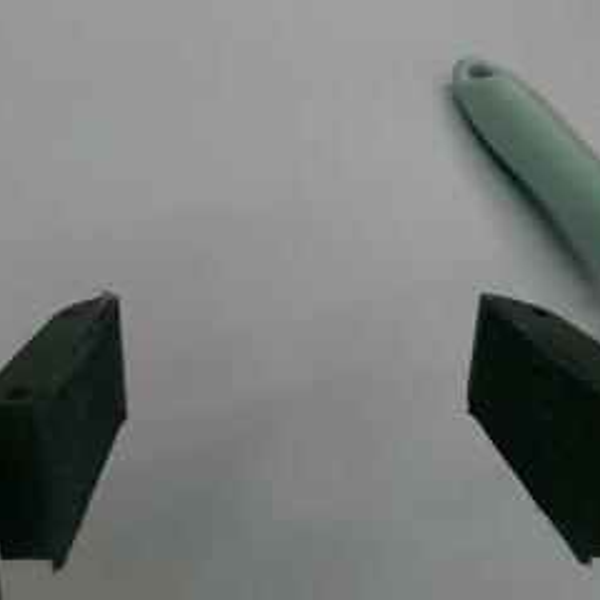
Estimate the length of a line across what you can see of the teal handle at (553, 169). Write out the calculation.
Physical size ≈ 2.4 cm
Opposite edges: (533, 190), (582, 141)
Size in pixels = √((582 - 533)² + (190 - 141)²) = 69 px
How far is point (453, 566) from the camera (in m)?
0.127
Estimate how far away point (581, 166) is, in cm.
18.1
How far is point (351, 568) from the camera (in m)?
0.125
